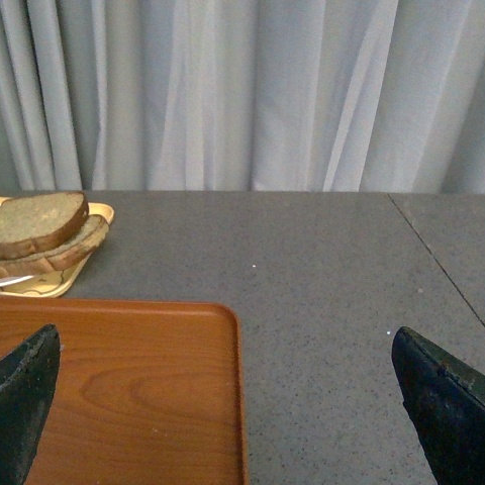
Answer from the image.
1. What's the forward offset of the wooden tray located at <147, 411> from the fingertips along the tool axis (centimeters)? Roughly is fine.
It's 15 centimeters.
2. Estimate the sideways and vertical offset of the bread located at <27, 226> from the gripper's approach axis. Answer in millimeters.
You'd move 202 millimeters to the left and 143 millimeters down.
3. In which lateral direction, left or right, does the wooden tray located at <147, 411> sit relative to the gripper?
Left, I think.
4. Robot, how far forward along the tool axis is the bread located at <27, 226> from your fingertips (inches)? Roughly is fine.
Around 13 inches to go.
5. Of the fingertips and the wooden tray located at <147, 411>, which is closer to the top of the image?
The fingertips are closer to the top edge than the wooden tray located at <147, 411>.
